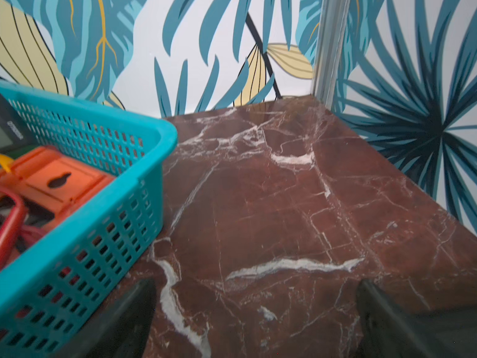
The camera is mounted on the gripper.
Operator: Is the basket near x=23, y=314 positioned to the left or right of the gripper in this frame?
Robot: Left
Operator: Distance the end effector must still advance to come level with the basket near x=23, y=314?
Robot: 0.3 inches
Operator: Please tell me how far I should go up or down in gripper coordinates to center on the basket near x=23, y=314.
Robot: Down: 1.3 inches
